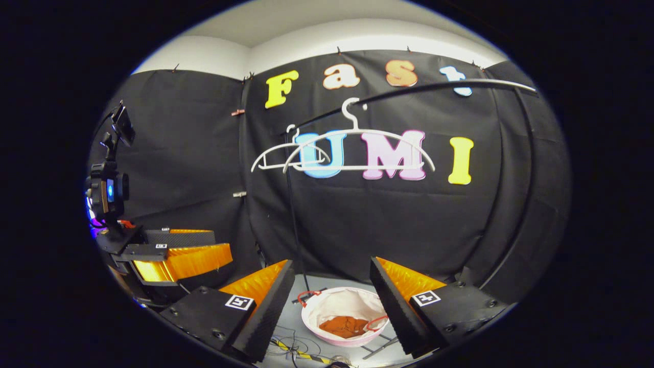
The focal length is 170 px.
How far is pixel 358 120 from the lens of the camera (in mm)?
825

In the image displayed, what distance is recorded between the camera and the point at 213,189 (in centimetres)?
87.1

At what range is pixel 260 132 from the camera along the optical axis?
1001 mm

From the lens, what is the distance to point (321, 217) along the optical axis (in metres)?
1.029

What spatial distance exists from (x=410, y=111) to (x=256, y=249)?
158.1 cm

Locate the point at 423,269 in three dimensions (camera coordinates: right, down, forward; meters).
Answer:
(0.682, 0.654, 0.870)

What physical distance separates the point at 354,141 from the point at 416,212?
22.62 inches

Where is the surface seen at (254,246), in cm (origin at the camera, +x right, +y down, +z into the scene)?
(-61.4, 54.6, 118.6)

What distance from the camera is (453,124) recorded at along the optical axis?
24.87 inches

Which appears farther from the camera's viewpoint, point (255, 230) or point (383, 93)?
point (255, 230)

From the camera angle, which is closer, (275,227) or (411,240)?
(411,240)

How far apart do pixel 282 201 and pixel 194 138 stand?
78.8 cm

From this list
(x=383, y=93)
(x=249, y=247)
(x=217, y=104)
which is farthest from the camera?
(x=249, y=247)

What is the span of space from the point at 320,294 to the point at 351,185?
2.218ft

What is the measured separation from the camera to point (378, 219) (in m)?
0.902

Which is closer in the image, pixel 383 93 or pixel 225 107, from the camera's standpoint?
pixel 383 93

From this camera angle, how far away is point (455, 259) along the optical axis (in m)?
0.776

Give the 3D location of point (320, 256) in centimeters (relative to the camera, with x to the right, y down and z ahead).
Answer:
(-5.6, 57.9, 112.1)

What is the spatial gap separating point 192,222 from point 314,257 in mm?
927

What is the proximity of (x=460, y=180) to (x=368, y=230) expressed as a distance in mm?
652

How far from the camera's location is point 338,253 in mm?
1053

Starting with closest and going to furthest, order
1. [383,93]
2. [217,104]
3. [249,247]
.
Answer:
1. [383,93]
2. [217,104]
3. [249,247]

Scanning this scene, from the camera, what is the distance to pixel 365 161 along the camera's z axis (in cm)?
86.2
